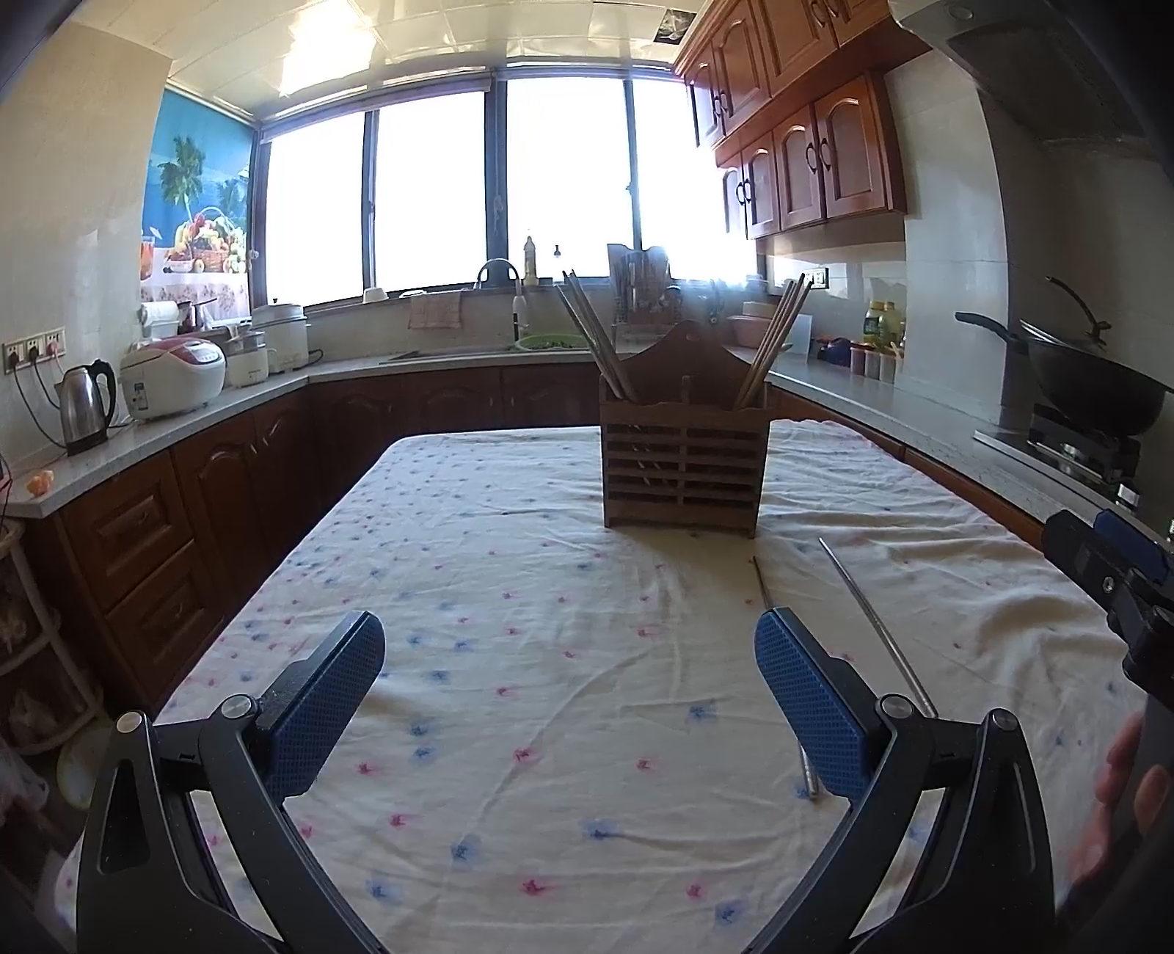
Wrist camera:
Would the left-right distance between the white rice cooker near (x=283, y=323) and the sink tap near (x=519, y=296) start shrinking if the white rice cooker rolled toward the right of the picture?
yes
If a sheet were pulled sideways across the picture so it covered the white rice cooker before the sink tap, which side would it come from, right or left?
left
